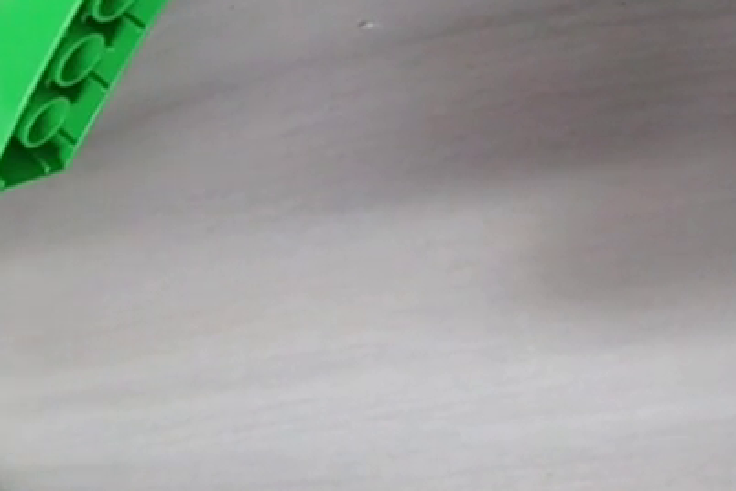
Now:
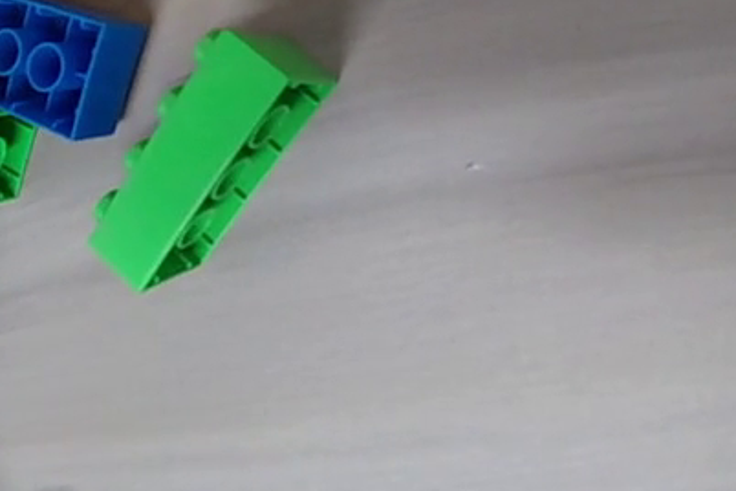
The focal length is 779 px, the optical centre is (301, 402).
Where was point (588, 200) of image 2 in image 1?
[511, 56]
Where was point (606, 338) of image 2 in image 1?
[544, 226]
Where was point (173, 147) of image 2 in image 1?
[3, 24]
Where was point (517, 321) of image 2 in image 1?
[430, 210]
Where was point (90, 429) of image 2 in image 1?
out of view
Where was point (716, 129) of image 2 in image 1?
out of view
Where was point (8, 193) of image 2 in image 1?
out of view
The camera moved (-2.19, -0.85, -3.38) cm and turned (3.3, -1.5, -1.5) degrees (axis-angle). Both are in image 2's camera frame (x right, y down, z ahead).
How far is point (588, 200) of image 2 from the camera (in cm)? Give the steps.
Same point in image 1: (511, 56)
Lens distortion: too large to triangulate
Estimated depth ≈ 16.0 cm
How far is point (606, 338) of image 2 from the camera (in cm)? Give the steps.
Same point in image 1: (544, 226)
Lens distortion: too large to triangulate
Estimated depth ≈ 17.0 cm
